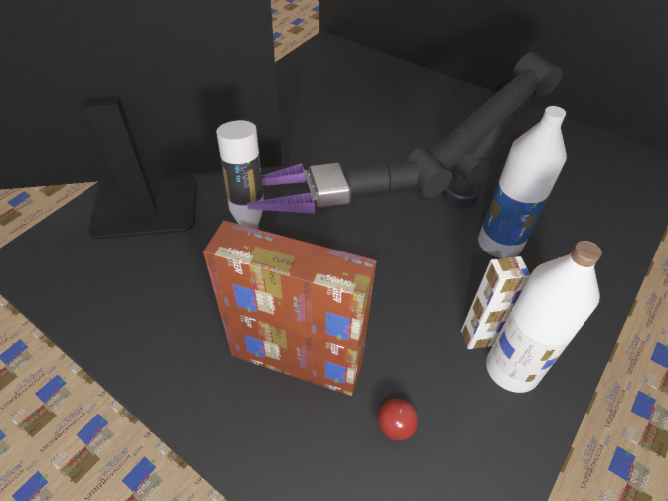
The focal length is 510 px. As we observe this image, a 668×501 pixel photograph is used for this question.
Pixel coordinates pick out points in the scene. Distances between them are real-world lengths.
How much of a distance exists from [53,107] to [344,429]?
0.747 metres

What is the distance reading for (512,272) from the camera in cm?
74.7

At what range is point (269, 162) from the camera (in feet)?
3.430

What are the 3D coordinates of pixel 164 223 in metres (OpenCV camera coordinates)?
(-0.358, -0.058, 1.053)

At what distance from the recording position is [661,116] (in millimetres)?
1198

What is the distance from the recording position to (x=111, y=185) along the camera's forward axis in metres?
1.122

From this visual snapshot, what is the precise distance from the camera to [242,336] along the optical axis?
802 mm

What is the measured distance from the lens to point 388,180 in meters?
0.838

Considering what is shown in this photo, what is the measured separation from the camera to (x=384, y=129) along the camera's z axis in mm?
1284

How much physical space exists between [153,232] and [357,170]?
1.544 ft

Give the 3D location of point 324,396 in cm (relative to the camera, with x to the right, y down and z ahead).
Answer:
(-1.6, 23.8, 83.2)

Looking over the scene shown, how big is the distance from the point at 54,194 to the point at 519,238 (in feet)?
6.000

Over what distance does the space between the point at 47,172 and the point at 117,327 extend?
35.5cm

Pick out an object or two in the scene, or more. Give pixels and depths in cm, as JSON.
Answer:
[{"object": "box", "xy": [494, 301], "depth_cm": 78.4}, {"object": "bottle", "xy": [242, 170], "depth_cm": 75.8}]

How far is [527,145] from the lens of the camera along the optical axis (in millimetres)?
850
